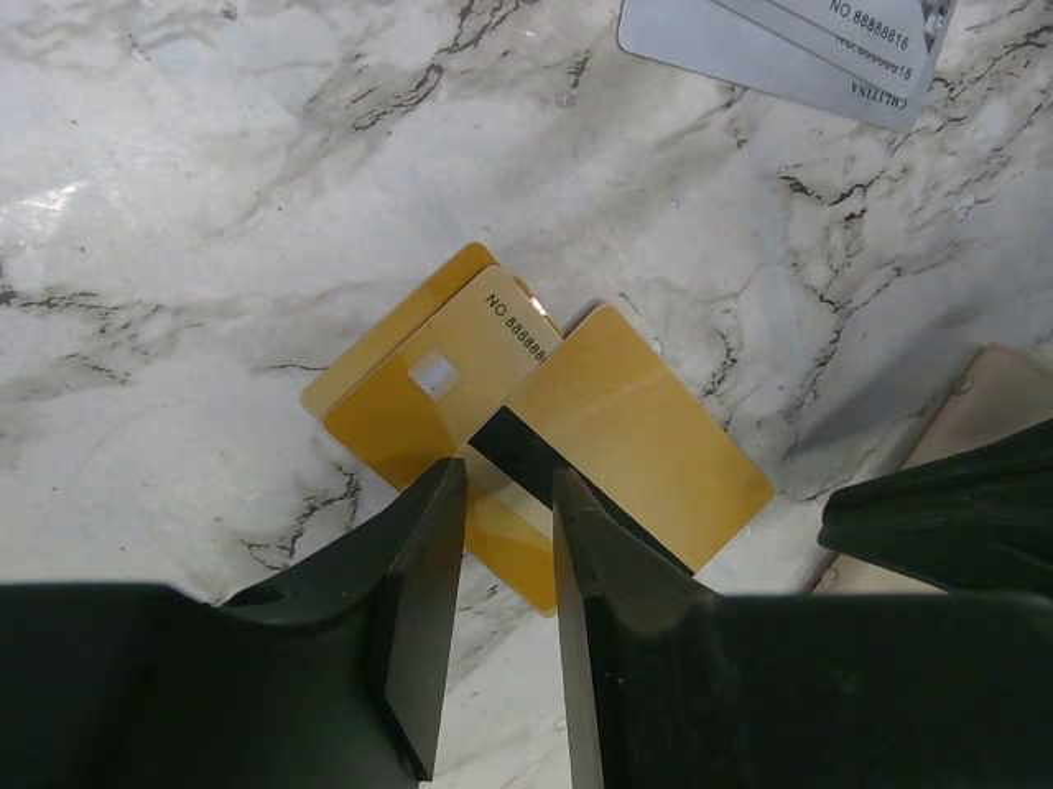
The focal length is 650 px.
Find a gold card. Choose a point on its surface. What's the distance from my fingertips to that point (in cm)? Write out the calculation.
Where the fingertips would meet: pixel (503, 483), depth ≈ 14.9 cm
Gold card: pixel (323, 393), depth ≈ 14.4 cm
Forward = object depth − fingertip depth = 14.4 − 14.9 = -0.5 cm
Right of the fingertips ≈ -4.0 cm
Down from the fingertips ≈ -2.1 cm
Straight-line distance = √(forward² + right² + down²) = √((-0.5)² + (-4.0)² + (-2.1)²) = 4.5 cm
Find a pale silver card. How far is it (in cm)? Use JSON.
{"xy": [688, 33], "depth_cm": 13.9}
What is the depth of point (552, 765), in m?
0.210
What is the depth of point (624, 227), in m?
0.151
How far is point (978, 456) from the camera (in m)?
0.142
